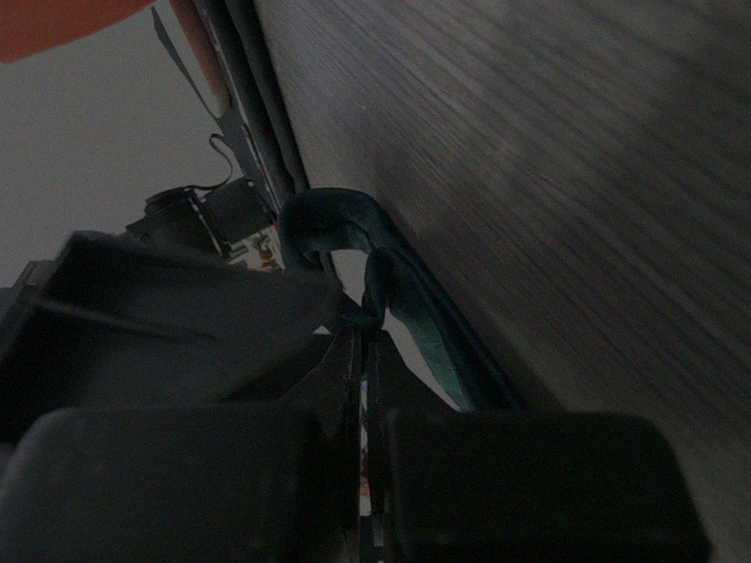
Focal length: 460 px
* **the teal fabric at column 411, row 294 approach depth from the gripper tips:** 1.5 cm.
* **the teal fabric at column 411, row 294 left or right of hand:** Right.
